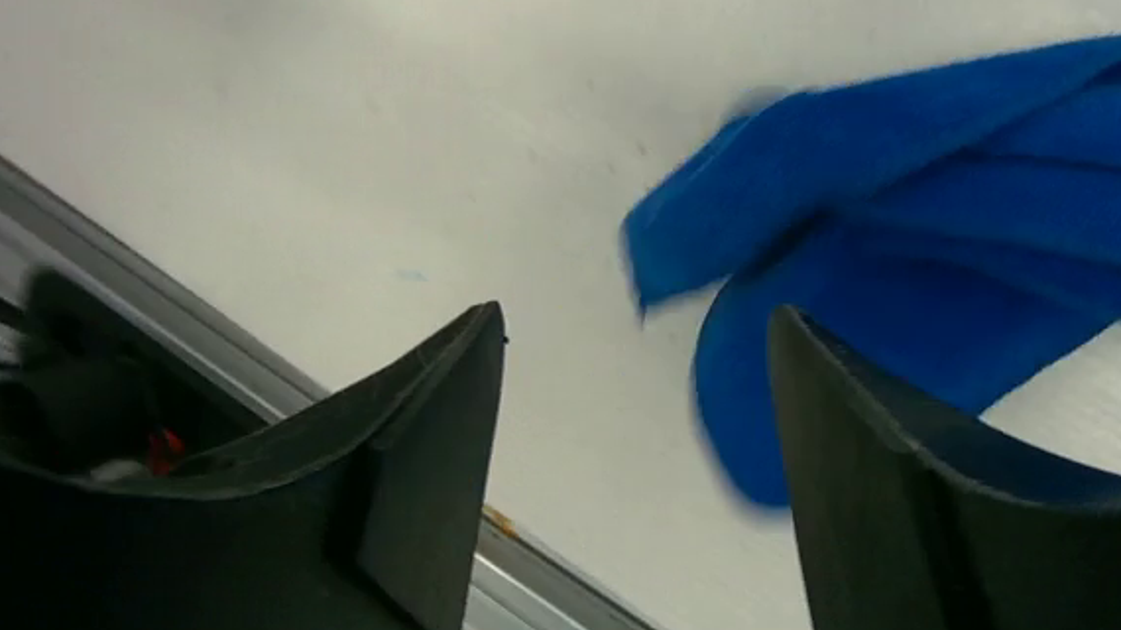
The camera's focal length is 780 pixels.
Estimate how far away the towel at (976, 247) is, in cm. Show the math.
Physical size: about 11.2 cm
Edges: (918, 74), (1021, 382)
Size in the image = sqrt((1021 - 918)^2 + (382 - 74)^2) = 325 px
Depth = focal length * physical size / size in the image = 780 * 11.2 / 325 = 26.9 cm
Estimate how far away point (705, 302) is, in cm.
31.4
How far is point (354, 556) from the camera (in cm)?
7.4
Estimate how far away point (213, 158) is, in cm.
41.3
